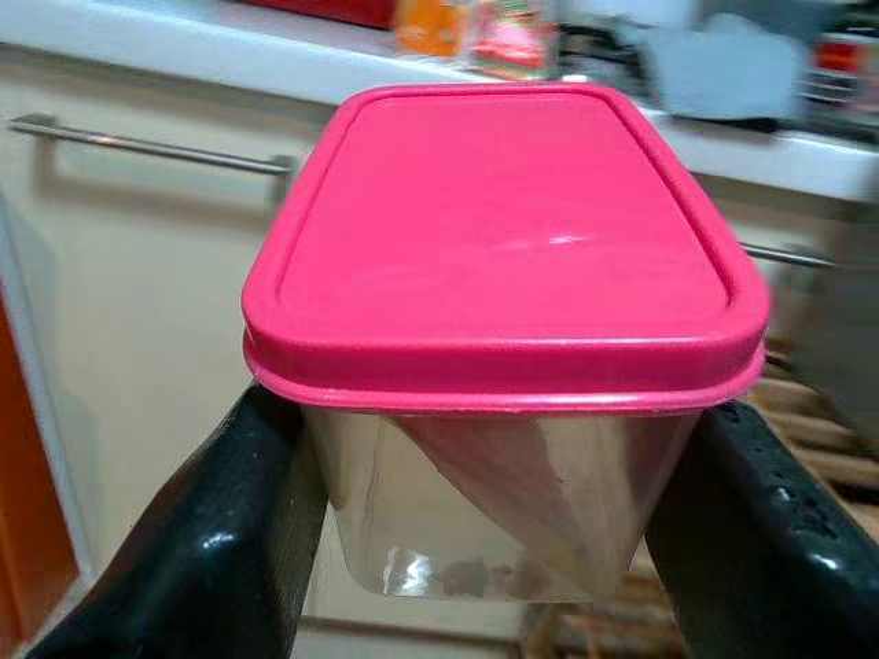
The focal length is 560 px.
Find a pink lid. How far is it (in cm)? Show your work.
Pixel: (484, 247)
Endpoints: (264, 248), (739, 248)
Apparent span = 739 - 264 = 475 px
Real span ≈ 6.1 cm
Distance from the camera = focal length × real span / apparent span = 560 × 6.1 / 475 = 7.2 cm
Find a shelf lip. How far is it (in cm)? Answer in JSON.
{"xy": [221, 41], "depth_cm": 35.3}
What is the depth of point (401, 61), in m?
0.36
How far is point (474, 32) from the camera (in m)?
0.37
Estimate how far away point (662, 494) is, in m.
0.08
